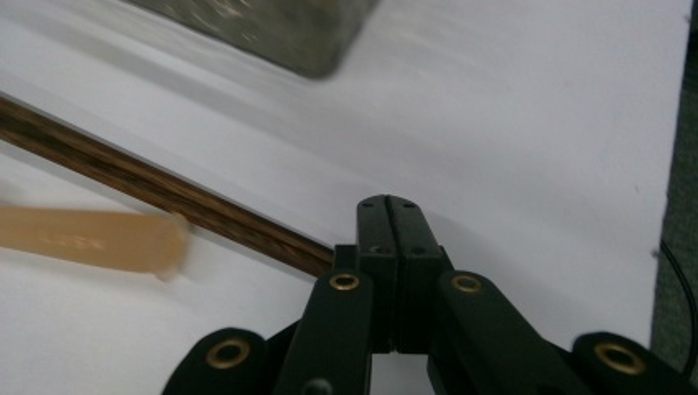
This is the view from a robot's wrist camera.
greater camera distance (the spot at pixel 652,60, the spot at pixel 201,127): The spot at pixel 652,60.
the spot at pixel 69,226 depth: 11 cm.
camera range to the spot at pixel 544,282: 12 cm.
